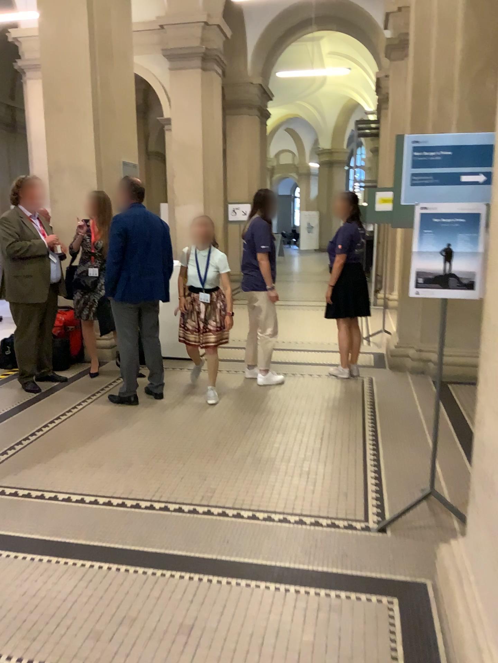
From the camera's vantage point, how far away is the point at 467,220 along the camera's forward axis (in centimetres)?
240

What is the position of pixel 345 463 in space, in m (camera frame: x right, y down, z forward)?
(0.58, 0.84, 3.32)

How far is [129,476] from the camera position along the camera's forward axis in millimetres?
3154

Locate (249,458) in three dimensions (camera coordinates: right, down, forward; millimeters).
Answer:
(6, 829, 3410)

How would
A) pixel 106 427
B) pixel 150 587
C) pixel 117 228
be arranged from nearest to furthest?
1. pixel 150 587
2. pixel 106 427
3. pixel 117 228

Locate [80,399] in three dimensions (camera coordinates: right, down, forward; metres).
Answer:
(-1.37, 0.61, 4.53)

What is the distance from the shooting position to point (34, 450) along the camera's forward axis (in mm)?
3531

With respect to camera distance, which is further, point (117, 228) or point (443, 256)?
point (117, 228)

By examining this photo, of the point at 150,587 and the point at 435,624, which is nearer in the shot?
the point at 435,624

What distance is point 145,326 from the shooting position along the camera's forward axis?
14.8 feet

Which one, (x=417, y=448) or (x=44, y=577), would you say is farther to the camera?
(x=417, y=448)

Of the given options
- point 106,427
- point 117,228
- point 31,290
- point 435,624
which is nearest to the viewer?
point 435,624

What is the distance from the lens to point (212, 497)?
2930 millimetres

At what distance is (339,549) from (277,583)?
0.37 meters

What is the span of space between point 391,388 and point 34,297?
10.3 feet

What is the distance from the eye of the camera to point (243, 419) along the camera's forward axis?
408 centimetres

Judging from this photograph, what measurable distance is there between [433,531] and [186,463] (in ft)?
4.76

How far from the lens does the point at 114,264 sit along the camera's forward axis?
421 centimetres

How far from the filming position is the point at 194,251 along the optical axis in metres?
4.50

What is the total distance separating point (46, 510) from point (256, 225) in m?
2.81

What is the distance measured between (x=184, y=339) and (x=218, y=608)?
2.78 m

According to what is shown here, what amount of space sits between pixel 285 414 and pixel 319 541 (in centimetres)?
169

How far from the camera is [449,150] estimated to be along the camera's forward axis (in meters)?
2.38
